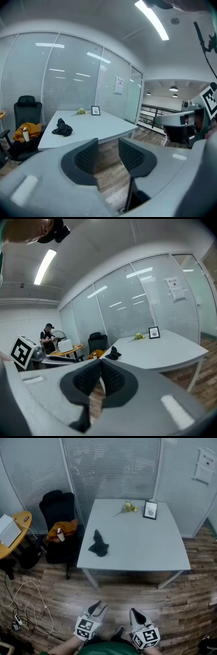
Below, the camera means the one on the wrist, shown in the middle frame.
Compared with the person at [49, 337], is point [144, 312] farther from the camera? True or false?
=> False
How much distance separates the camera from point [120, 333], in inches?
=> 59.2 in
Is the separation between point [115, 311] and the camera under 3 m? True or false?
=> True
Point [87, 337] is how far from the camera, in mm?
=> 1956 mm
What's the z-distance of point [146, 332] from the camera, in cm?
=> 126.3 cm
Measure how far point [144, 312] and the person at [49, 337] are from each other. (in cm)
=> 256.2 cm
